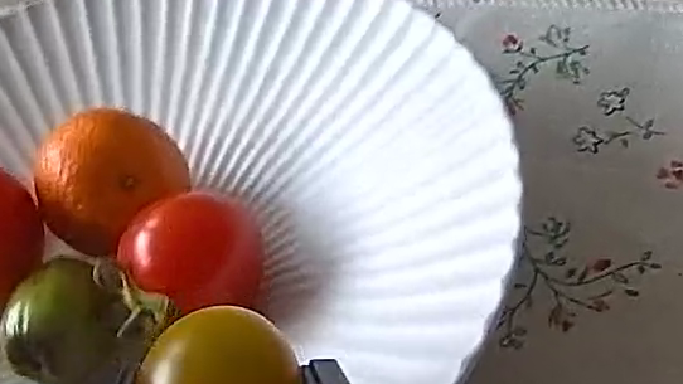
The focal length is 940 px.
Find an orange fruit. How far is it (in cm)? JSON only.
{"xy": [101, 165], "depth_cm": 24.5}
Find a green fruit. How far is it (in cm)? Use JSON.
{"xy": [73, 319], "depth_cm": 22.8}
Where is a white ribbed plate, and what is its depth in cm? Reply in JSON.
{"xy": [304, 91], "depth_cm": 27.0}
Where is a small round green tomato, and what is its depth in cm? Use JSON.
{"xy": [221, 380], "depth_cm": 13.0}
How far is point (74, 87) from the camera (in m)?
0.30
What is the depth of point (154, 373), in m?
0.13
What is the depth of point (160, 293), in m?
0.22
